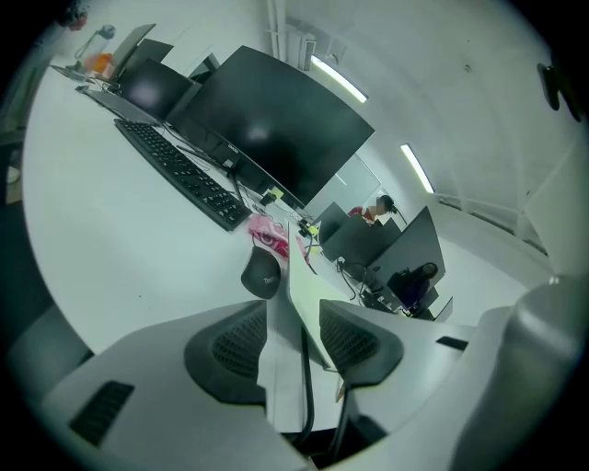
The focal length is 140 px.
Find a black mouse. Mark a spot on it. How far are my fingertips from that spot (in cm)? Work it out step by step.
Where the fingertips would meet: at (303, 296), depth ≈ 11.0 cm
Black mouse: at (260, 277), depth ≈ 17.5 cm
Ahead = object depth − fingertip depth = 17.5 − 11.0 = 6.5 cm
Right of the fingertips ≈ -5.1 cm
Down from the fingertips ≈ 0.6 cm
Distance = √(ahead² + right² + down²) = √(6.5² + (-5.1)² + 0.6²) = 8.3 cm
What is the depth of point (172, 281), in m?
0.100
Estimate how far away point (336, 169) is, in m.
0.415
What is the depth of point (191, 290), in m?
0.110
